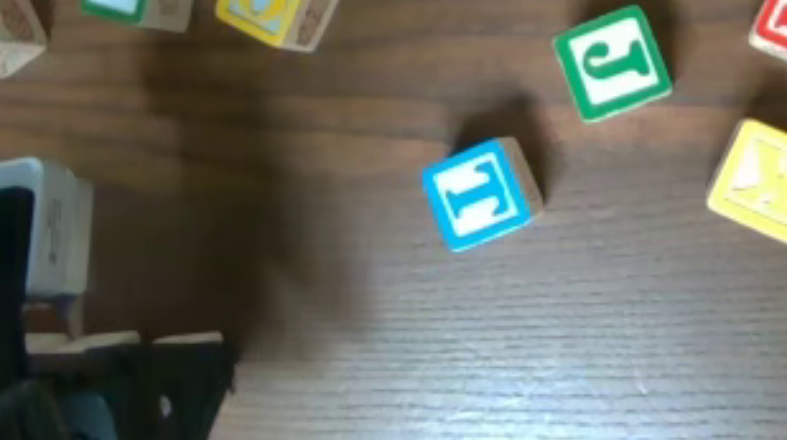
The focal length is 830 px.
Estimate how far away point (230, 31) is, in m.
0.334
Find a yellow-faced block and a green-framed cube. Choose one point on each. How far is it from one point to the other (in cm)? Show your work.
Yellow-faced block: pixel (778, 169), depth ~ 25.0 cm
Green-framed cube: pixel (607, 52), depth ~ 26.4 cm
Difference across the image ~ 6.1 cm
Depth difference = 26.4 - 25.0 = 1.4 cm
Total distance = sqrt(difference across the image**2 + depth difference**2) = sqrt(6.1**2 + 1.4**2) = 6.3 cm
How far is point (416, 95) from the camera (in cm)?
31.3
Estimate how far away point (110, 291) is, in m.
0.351
